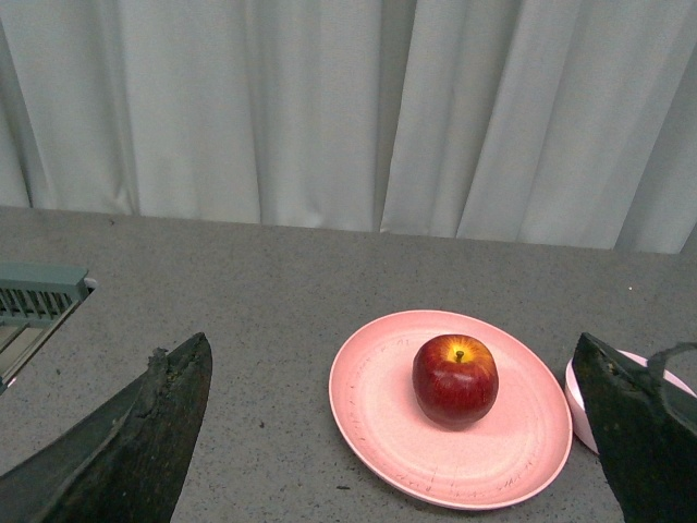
Depth reading at the plate at 494,463 in millimetres? Return JSON.

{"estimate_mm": 377}

For a two-finger grasp, how wide is the apple in millimetres? Return JSON.

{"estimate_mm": 74}

What is the depth value of the apple in millimetres? Return JSON.

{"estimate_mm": 372}

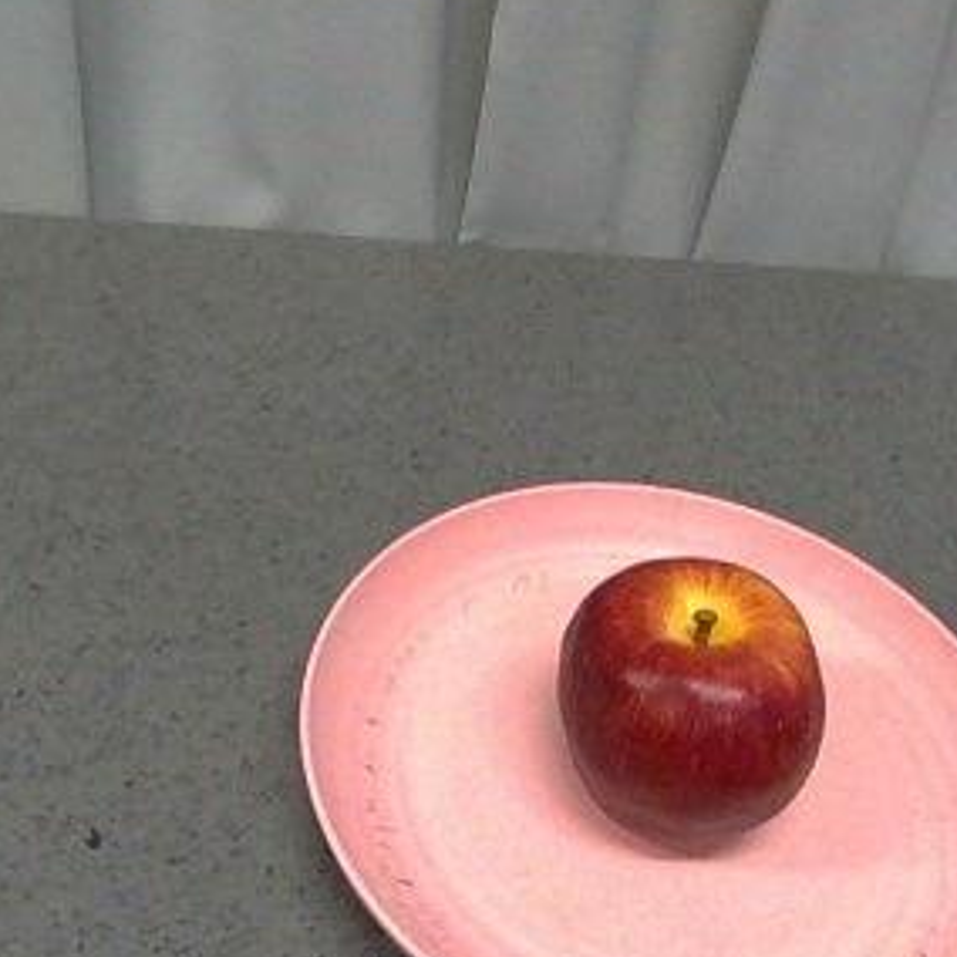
Depth reading at the apple in millimetres? Return JSON.

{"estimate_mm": 373}

What is the depth value of the plate at 823,955 in millimetres? Return JSON.

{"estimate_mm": 378}

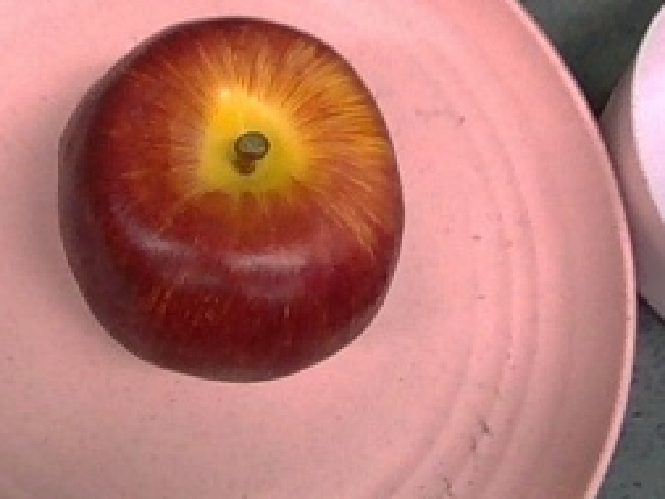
Depth reading at the apple in millimetres? Return JSON.

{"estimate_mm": 209}

